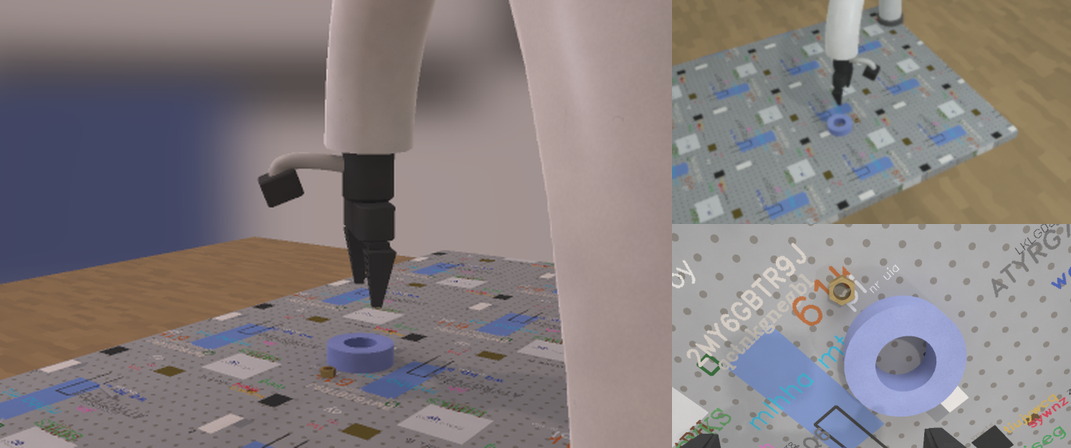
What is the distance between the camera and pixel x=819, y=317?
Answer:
I'd say 165 millimeters.
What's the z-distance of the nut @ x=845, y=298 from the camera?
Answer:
Around 158 millimeters.
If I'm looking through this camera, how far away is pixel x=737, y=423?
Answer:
The depth is 184 millimeters.
